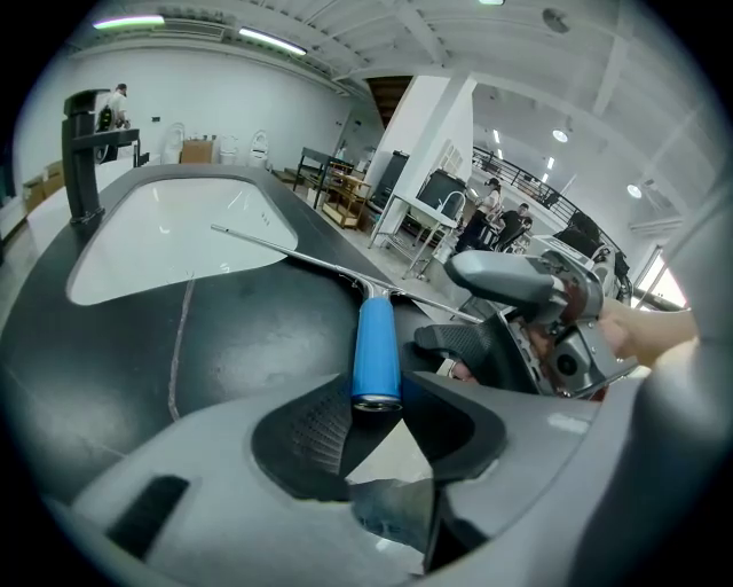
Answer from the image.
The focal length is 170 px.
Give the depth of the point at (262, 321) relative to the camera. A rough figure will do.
5 in

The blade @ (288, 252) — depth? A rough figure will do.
7 in

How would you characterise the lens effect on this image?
The image has strong fisheye distortion with dark, rounded corners.

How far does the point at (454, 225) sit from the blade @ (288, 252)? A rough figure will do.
85 in

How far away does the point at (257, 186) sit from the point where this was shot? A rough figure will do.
14 in

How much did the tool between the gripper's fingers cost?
The photo cannot tell its price.

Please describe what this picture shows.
A wide-angle view from a gripper shows a blue-handled tool with a long, thin metal crosspiece above a dark countertop with a white basin, with people and furniture in a large room beyond.

